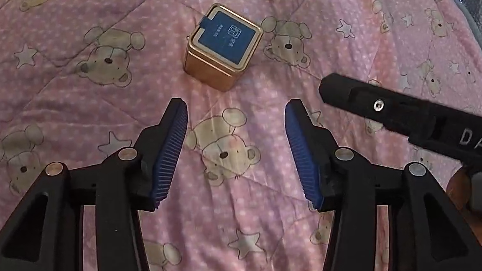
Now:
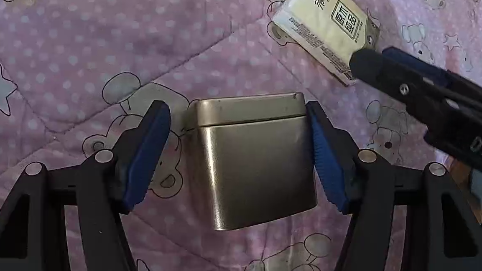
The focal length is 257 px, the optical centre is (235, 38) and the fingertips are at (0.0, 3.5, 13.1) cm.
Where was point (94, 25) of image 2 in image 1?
[75, 9]
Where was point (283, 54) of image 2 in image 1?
out of view
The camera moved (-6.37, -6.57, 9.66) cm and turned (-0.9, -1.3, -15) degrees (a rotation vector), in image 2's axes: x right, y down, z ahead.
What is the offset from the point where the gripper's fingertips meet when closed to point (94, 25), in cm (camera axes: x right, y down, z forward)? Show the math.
Same point in image 1: (75, 9)
Lens distortion: too large to triangulate
Estimated depth ≈ 12.8 cm
Right of the camera ≈ -7.8 cm
Down from the camera ≈ -0.7 cm
Offset = (right, down, depth) - fingertips = (-7.8, -0.7, 12.8) - (0.0, 3.5, 13.1) = (-7.8, -4.2, -0.3) cm
Between the fingers? no
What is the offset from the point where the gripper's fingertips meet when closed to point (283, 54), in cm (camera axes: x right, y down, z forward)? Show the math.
Same point in image 1: out of view, so can't triangulate
Estimated depth ≈ 16.3 cm
Right of the camera = (x - centre x) · depth / focal length = (283 - 235) · 16.3 / 257 = 3.0 cm
Down from the camera = (y - centre y) · depth / focal length = (54 - 38) · 16.3 / 257 = 1.0 cm
Offset = (right, down, depth) - fingertips = (3.0, 1.0, 16.3) - (0.0, 3.5, 13.1) = (3.0, -2.5, 3.2) cm
Between the fingers? no
